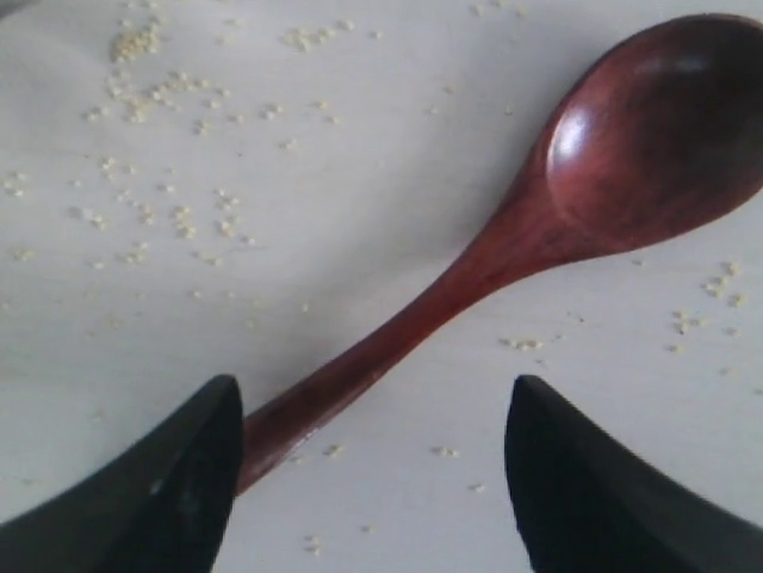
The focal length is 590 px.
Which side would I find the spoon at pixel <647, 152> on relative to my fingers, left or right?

right

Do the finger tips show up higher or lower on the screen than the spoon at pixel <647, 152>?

lower

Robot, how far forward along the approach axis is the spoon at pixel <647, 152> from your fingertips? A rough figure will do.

2 cm

